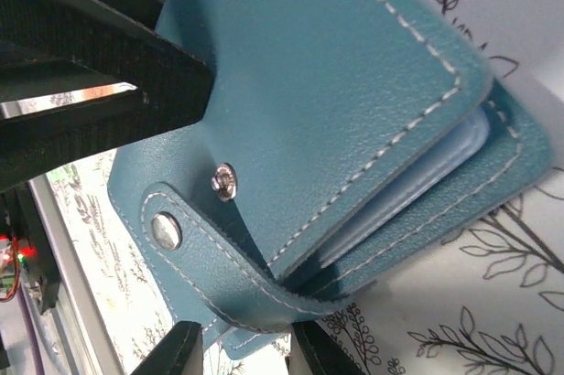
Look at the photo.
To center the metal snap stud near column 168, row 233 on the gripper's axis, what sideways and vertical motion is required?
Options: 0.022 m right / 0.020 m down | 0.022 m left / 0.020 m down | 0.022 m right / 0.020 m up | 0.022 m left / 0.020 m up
0.022 m left / 0.020 m up
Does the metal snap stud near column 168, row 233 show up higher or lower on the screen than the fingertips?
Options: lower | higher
higher
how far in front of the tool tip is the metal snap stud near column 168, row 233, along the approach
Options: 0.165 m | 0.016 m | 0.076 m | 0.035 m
0.016 m
